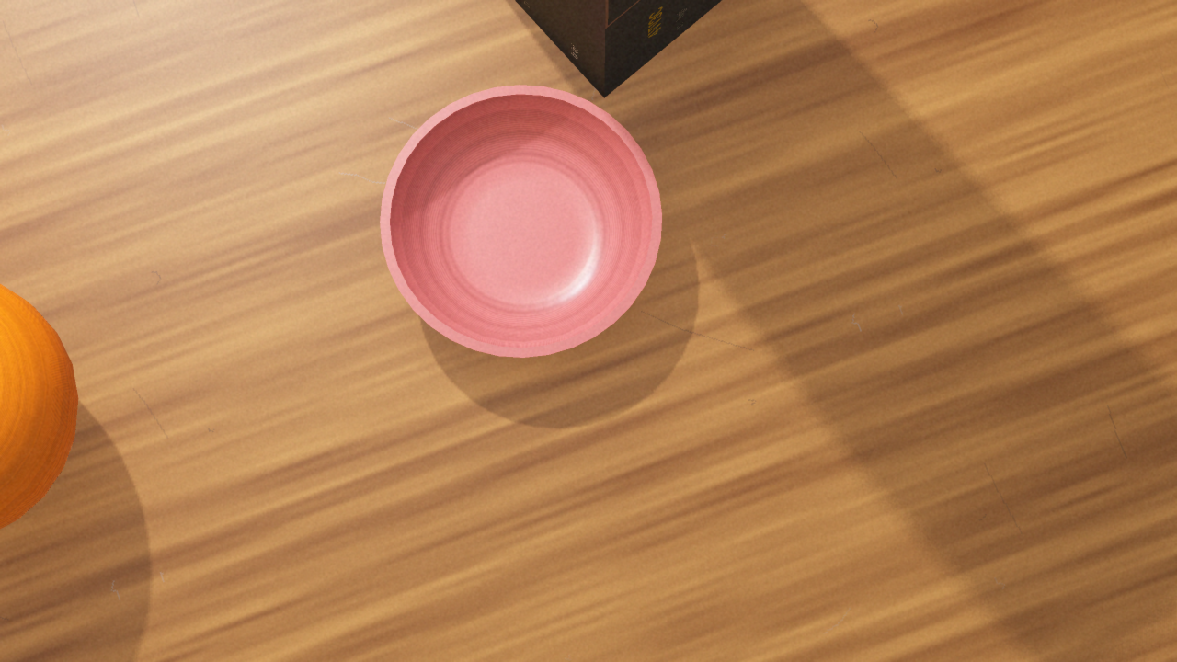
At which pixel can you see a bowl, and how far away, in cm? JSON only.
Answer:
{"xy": [520, 221], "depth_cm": 66.0}

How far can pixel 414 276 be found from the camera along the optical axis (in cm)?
64.6

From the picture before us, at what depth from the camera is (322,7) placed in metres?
0.680

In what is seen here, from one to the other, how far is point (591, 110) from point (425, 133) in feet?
0.169

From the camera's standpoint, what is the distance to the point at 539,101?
0.654m

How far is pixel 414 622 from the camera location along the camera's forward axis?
638mm

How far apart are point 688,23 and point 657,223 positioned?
7.2 cm

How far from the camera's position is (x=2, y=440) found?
1.925 ft

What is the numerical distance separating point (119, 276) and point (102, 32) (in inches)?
3.18

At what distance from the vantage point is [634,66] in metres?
0.668

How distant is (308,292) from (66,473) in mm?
92

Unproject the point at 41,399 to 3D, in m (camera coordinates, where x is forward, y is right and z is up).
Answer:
(0.597, -0.154, -0.019)

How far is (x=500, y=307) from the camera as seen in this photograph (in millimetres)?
654

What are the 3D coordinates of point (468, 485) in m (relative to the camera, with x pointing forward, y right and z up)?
(0.647, -0.037, -0.047)

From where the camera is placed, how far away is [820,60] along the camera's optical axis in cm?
67.5
